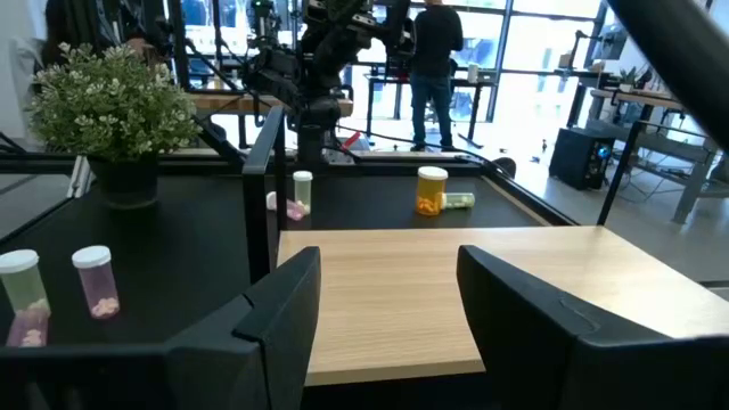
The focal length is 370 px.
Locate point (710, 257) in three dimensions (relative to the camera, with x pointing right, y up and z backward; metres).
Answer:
(2.056, -0.324, -2.161)

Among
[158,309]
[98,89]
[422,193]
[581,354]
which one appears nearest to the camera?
[581,354]

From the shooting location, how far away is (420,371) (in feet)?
0.856

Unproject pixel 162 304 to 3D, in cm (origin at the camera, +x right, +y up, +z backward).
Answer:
(-19.2, -9.8, -35.4)

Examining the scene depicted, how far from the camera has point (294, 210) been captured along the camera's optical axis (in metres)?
0.544

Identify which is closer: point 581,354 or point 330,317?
point 581,354

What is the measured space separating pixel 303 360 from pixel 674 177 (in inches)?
138.27

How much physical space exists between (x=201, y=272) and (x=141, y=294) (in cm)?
6.0

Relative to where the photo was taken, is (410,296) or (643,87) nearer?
(410,296)

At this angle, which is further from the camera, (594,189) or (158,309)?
(594,189)

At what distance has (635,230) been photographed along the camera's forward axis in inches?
95.86

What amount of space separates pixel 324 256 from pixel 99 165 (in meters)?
0.355

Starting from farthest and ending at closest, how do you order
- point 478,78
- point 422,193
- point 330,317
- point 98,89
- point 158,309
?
point 478,78 > point 422,193 > point 98,89 > point 158,309 > point 330,317

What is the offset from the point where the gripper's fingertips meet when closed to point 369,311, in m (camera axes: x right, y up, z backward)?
(-0.004, -0.071, -0.196)

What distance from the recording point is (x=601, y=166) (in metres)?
2.926

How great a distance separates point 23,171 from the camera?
2.200ft

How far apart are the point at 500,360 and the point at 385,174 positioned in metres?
0.662

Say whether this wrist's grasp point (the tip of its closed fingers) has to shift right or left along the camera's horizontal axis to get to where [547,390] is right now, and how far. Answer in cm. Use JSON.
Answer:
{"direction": "right", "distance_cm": 2.4}

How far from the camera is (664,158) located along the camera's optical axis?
292.7 cm

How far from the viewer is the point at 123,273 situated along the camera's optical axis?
15.53 inches

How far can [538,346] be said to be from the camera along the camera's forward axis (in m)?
0.071

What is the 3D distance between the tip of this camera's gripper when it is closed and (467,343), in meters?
0.206

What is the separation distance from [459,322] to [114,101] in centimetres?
46.5

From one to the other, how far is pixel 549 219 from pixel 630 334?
1.897 ft

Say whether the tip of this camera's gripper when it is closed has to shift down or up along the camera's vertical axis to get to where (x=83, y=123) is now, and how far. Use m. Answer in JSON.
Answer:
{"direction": "up", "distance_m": 0.114}

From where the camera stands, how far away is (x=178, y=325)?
0.330m

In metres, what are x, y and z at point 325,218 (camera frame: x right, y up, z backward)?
(-0.054, -0.022, -0.546)
